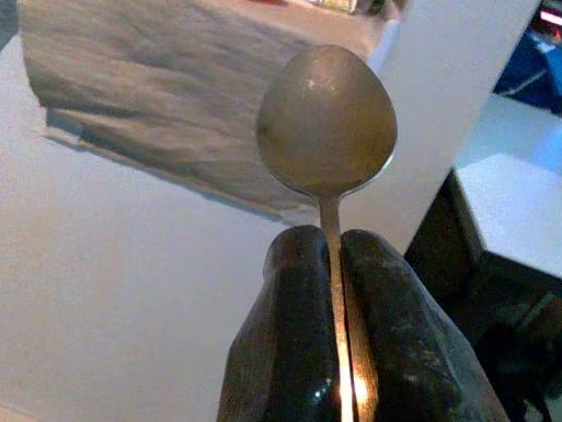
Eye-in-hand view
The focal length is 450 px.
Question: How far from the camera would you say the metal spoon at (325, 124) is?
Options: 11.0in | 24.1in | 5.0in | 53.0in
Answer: 5.0in

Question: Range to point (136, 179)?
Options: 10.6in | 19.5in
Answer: 19.5in

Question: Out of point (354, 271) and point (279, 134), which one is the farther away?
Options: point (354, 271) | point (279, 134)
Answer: point (279, 134)

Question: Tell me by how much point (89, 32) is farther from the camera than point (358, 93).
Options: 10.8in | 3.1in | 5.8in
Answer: 10.8in

